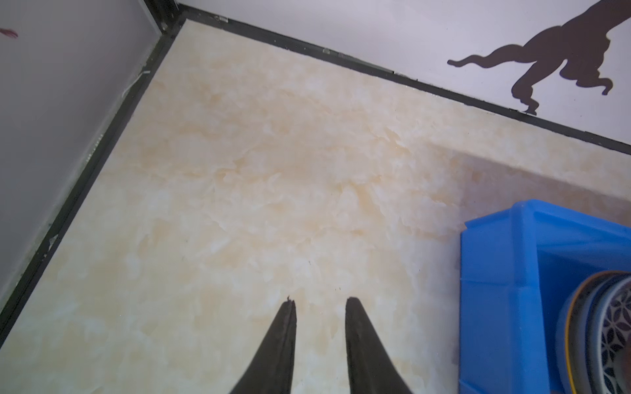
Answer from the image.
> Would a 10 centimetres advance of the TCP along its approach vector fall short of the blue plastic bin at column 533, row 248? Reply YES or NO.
NO
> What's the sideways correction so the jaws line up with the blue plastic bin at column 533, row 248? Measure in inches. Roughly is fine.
right: 7 inches
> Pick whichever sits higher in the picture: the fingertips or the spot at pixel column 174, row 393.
the fingertips
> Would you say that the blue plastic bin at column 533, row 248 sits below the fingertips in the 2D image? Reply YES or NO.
NO
